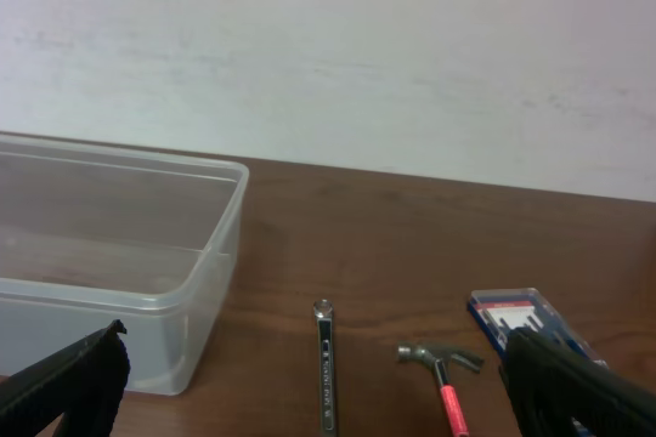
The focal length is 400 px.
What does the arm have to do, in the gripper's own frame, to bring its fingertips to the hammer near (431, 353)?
right: 9.3 cm / down: 15.3 cm / forward: 16.3 cm
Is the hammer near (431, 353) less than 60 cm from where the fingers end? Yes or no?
yes
